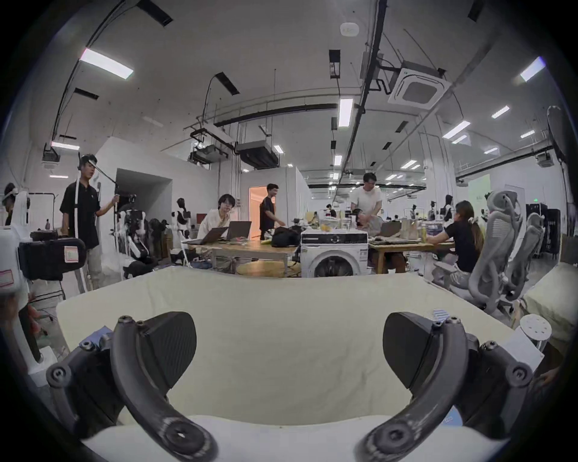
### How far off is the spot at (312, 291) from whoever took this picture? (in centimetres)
90.2 centimetres.

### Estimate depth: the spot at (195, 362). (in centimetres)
33.0 centimetres.

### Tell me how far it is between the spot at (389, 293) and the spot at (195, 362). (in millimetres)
896 millimetres.

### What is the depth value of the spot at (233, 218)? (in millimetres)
6265 millimetres.

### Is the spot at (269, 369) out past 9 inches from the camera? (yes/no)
Yes.

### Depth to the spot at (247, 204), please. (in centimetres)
661.4 centimetres.

